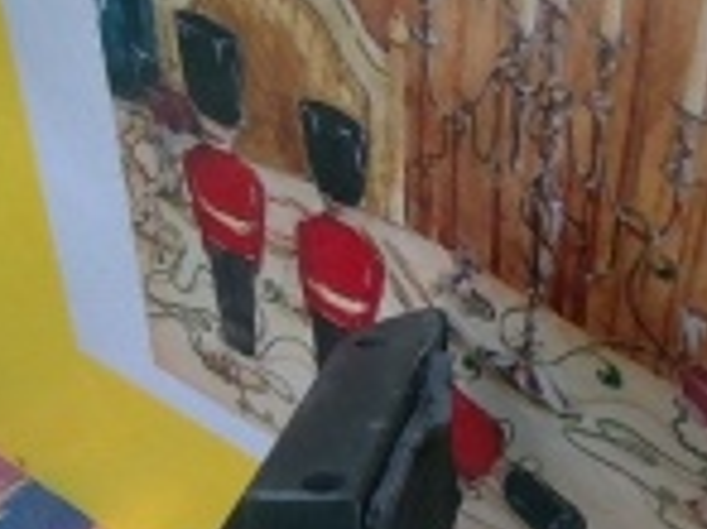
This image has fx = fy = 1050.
Measure how much further back the spot at pixel (271,93) is relative to the spot at pixel (440,324).

0.8 inches

Range to the spot at pixel (512,117)?
A. 1.0 inches
B. 0.5 inches
C. 1.9 inches
D. 3.8 inches

D

Checking: how far is the spot at pixel (492,137) from my camera right now?
A. 2.4 inches
B. 3.9 inches
C. 6.2 inches

B

When you look at this photo, can you tell me which of the two, the spot at pixel (170,440) or the spot at pixel (541,281), is positioned farther away from the camera that took it?
A. the spot at pixel (541,281)
B. the spot at pixel (170,440)

B

depth of the spot at pixel (618,45)
A. 1.7 inches
B. 0.9 inches
C. 6.6 inches
D. 3.3 inches

D

